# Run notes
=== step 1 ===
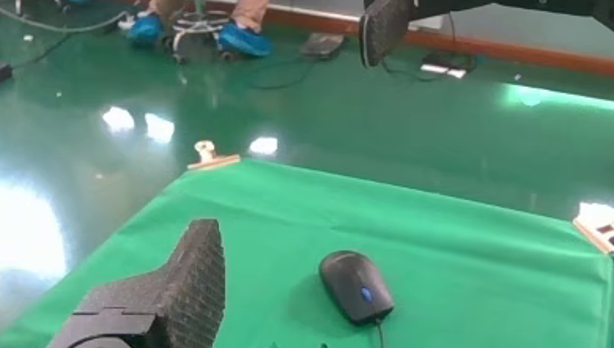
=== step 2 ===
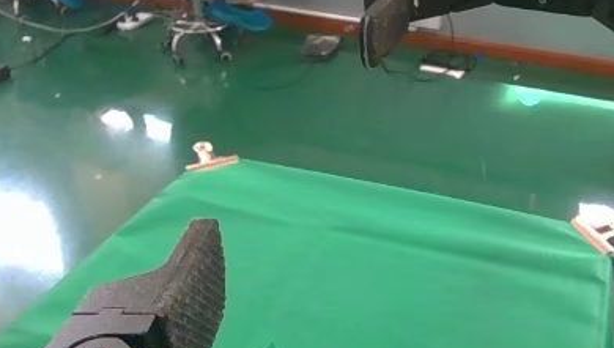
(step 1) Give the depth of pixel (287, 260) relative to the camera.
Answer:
81 centimeters
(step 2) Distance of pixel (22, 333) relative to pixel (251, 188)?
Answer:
33 centimeters
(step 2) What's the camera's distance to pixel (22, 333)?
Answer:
73 centimeters
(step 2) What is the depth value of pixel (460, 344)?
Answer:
68 centimeters
